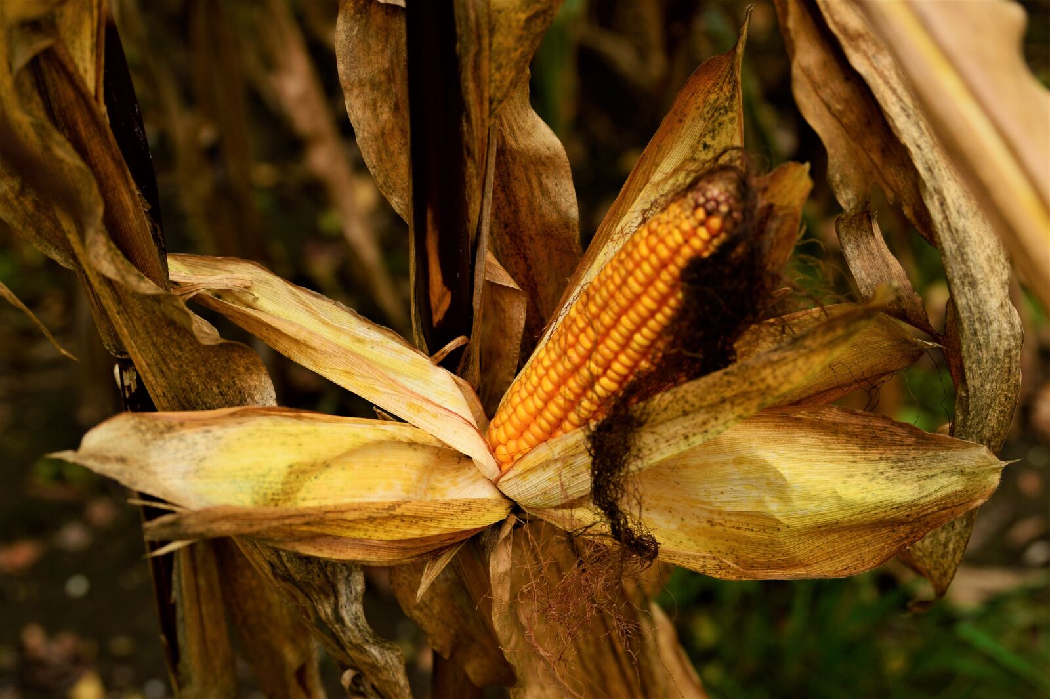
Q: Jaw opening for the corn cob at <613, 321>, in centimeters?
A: 4.3
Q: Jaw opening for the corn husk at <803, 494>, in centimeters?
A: 7.8
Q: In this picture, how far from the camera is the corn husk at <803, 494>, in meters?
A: 0.519
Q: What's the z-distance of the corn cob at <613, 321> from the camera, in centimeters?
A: 48.6
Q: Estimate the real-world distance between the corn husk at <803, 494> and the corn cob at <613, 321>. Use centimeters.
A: 12.3
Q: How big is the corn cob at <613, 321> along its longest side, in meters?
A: 0.160
